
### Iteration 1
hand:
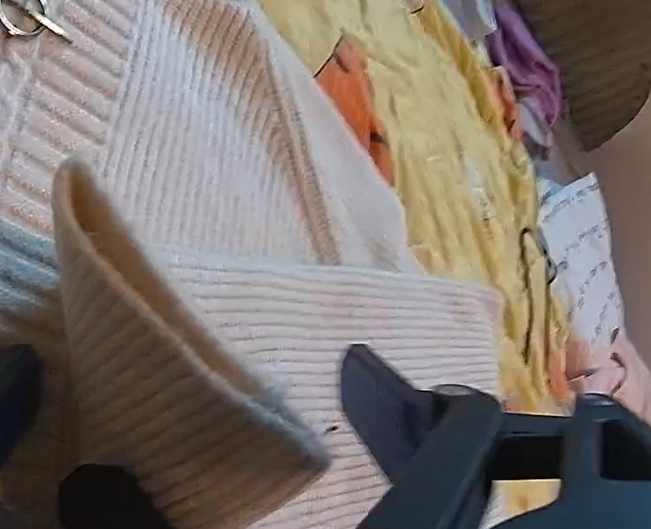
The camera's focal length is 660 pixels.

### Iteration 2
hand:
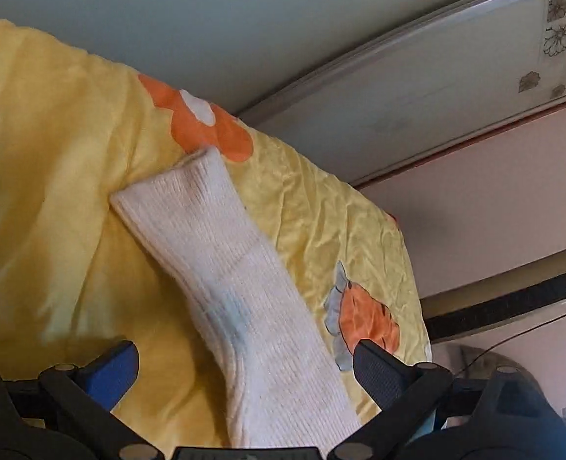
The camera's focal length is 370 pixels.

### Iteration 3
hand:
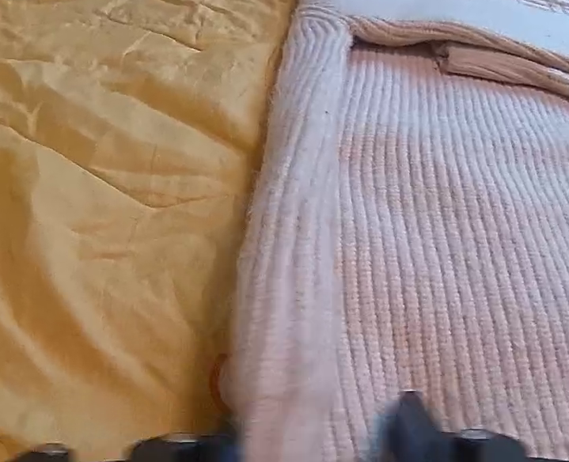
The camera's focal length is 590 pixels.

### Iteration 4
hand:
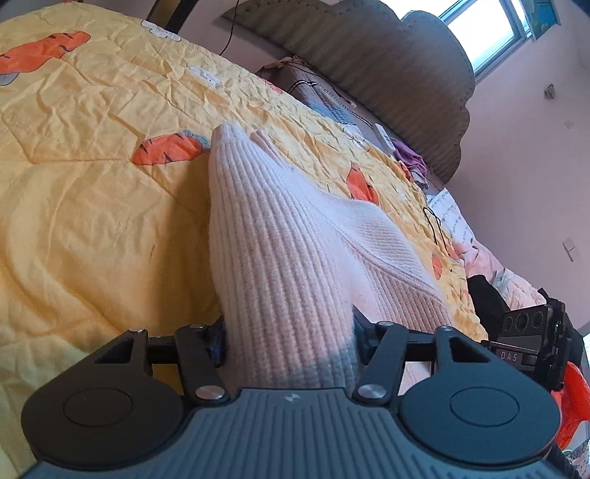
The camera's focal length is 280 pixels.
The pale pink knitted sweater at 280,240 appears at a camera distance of 13cm.
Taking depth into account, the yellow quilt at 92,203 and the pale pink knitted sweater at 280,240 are 14cm apart.
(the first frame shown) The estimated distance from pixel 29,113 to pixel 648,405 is 106cm.
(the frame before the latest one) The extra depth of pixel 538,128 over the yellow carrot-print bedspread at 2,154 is 4cm.
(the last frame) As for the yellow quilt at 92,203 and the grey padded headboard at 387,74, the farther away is the grey padded headboard.
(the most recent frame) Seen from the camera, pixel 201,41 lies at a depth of 97cm.
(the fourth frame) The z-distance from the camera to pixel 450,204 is 112cm.
